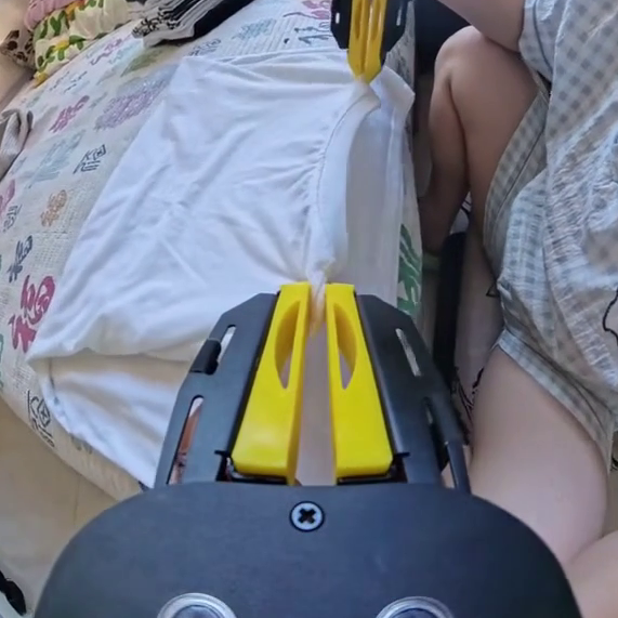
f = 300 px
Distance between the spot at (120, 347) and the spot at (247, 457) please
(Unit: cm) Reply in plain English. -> Straight-line distance, the spot at (120, 347) to the spot at (247, 457): 24.1 cm.
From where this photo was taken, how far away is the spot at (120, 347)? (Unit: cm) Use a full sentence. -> Measured from the camera, the spot at (120, 347) is 24.8 cm away.
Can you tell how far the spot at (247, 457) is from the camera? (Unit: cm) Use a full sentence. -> The camera is separated from the spot at (247, 457) by 6.6 cm.
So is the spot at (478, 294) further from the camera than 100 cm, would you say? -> no
